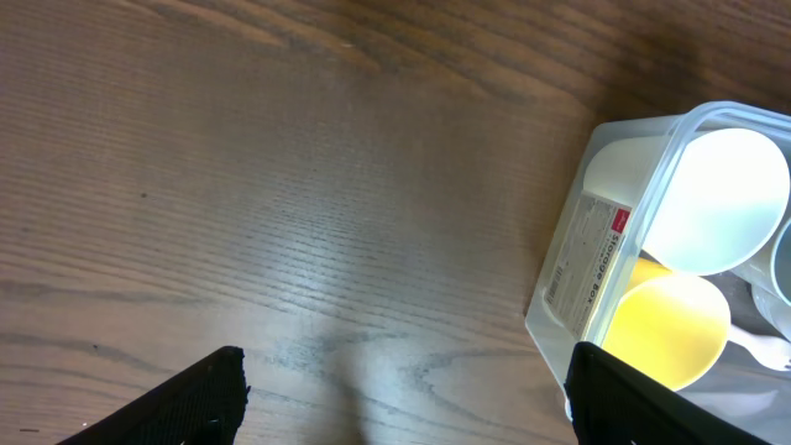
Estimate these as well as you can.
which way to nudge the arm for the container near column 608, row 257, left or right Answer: Right for the container near column 608, row 257.
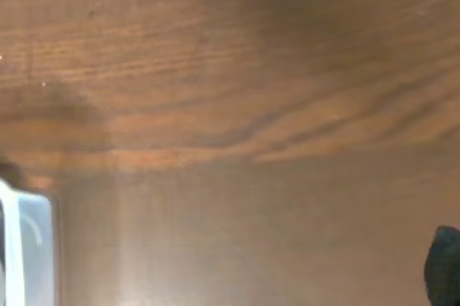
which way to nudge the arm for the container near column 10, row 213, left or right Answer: Left for the container near column 10, row 213.
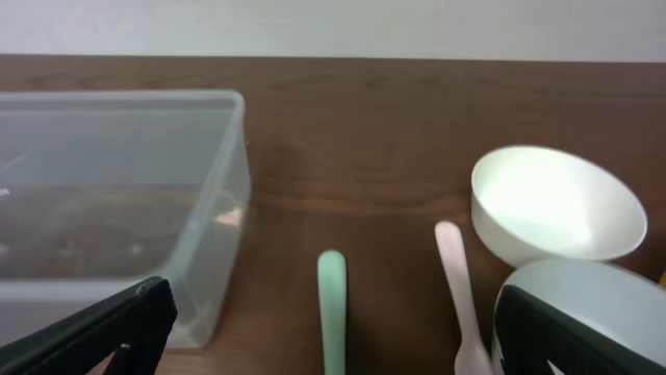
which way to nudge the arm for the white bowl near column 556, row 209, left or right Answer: Right for the white bowl near column 556, row 209.
